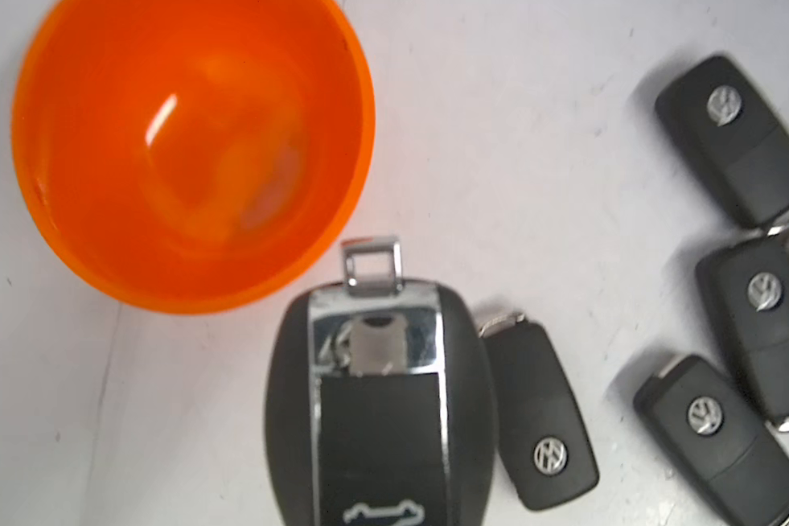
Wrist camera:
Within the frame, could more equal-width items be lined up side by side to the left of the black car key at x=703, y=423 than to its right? yes
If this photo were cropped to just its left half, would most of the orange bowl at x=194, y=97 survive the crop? yes
